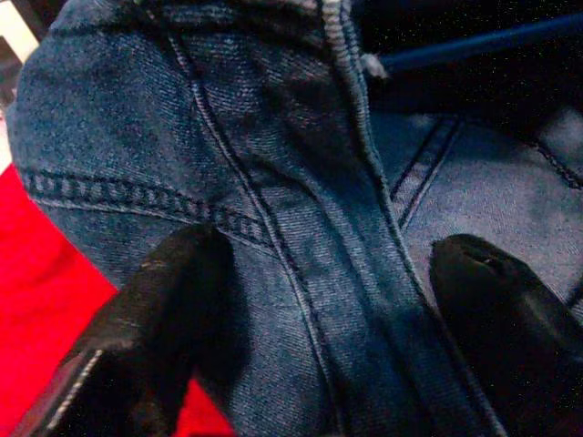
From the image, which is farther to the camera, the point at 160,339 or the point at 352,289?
the point at 352,289

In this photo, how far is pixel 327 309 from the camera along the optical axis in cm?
9.5

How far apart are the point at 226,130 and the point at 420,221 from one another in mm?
66

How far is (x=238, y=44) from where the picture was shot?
0.249ft

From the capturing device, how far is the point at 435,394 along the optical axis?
90 millimetres

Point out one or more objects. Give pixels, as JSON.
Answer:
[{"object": "blue hanger bar", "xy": [474, 44]}]

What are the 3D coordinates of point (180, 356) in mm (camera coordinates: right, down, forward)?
(-22, 27, 72)

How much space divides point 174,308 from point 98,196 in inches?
1.87

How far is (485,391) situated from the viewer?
0.258 feet

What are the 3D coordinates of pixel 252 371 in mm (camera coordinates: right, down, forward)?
(-11, 40, 96)

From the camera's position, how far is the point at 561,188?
0.423 feet

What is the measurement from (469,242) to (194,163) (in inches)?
2.77

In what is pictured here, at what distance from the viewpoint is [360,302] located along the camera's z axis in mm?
96

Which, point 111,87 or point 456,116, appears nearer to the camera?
point 111,87

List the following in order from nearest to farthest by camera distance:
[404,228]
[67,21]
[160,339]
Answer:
1. [160,339]
2. [67,21]
3. [404,228]

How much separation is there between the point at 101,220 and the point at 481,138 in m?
0.128

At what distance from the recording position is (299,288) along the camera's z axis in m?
0.097

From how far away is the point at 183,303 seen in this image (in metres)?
0.074
